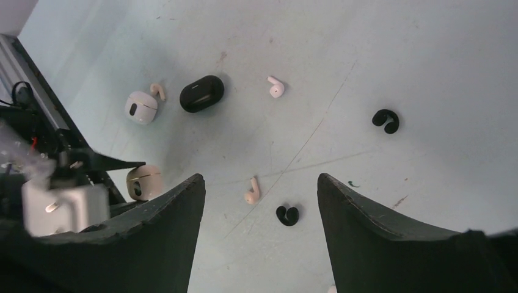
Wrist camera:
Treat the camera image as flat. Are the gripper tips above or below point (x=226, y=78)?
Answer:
below
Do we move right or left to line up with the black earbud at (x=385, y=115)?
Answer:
right
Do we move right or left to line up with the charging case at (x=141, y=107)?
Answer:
left
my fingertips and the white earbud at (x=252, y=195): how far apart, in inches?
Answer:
6.8 in
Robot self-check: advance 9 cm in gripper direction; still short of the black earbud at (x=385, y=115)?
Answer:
yep
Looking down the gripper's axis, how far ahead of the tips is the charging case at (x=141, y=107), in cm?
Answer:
20.7 cm
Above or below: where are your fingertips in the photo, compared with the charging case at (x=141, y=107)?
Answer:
below
